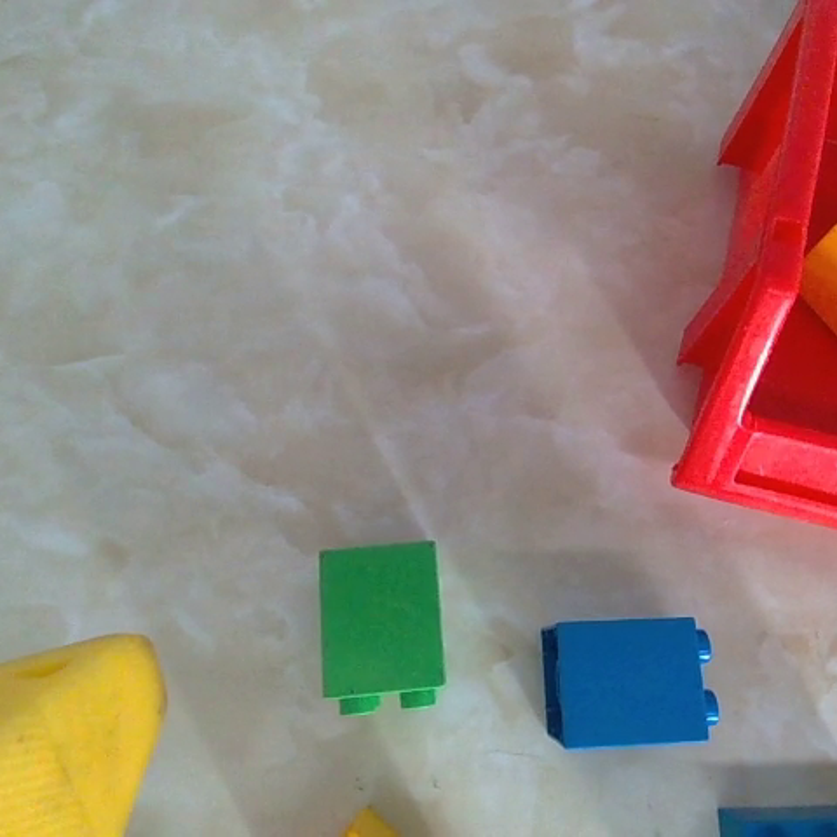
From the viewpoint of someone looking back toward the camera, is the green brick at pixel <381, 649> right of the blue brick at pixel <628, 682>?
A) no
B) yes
B
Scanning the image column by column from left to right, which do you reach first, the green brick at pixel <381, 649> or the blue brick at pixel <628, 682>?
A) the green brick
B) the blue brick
A
